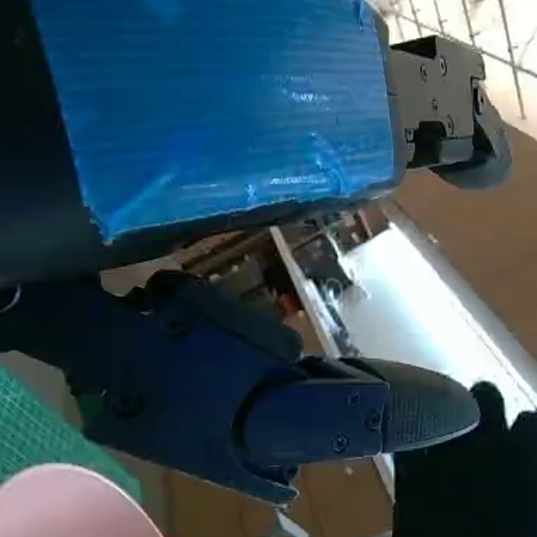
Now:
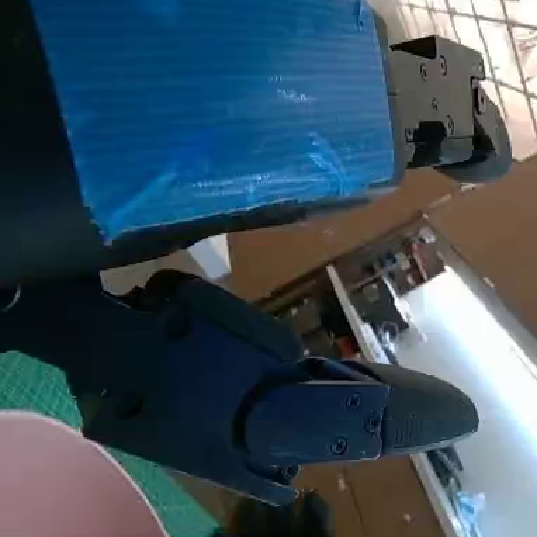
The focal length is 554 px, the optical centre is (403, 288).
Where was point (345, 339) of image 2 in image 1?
[287, 296]
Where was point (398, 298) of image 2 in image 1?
[342, 255]
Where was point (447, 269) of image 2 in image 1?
[392, 226]
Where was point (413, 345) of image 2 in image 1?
[357, 301]
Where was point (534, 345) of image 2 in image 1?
[476, 302]
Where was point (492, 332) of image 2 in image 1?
[436, 289]
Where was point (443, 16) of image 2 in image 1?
out of view
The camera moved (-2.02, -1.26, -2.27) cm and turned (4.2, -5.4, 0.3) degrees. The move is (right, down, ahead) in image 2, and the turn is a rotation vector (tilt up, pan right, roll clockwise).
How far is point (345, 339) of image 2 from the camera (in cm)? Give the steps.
Match in image 1: (287, 296)
Lens distortion: small
Without the rotation = (287, 296) rotated by (-4.2, 5.4, -0.3) degrees = (340, 337)
Shift in x = 340 - 345 = -5 px, too small to triangulate
Estimated depth: about 311.4 cm
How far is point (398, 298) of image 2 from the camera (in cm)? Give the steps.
Match in image 1: (342, 255)
Lens distortion: small
Without the rotation = (342, 255) rotated by (-4.2, 5.4, -0.3) degrees = (394, 296)
Shift in x = 394 - 398 = -4 px, too small to triangulate
Estimated depth: about 346.8 cm
